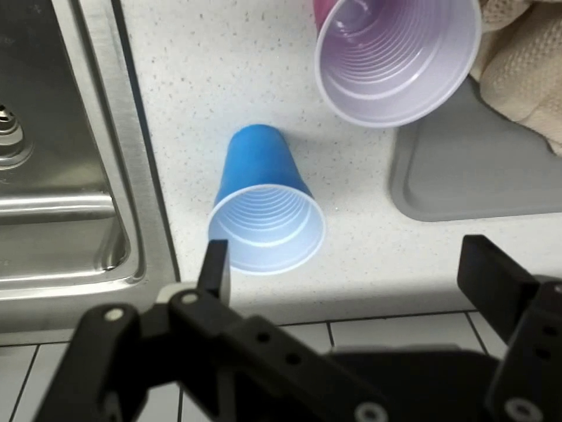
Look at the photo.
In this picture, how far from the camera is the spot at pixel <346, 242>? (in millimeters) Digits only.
506
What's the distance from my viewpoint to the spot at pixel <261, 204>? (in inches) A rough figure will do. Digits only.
15
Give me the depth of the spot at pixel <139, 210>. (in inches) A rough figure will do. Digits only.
17
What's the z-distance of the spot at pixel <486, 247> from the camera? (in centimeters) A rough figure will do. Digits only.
15
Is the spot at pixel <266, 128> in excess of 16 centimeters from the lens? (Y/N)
Y.
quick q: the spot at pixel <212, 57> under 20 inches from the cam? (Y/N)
Y.
